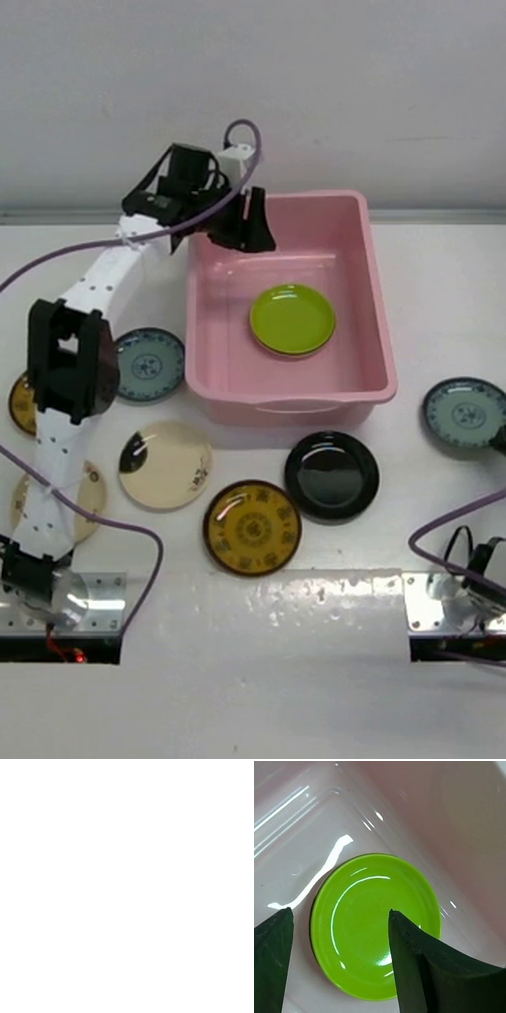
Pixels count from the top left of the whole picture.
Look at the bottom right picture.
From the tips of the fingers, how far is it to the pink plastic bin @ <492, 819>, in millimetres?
188mm
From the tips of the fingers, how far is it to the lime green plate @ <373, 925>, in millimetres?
157mm
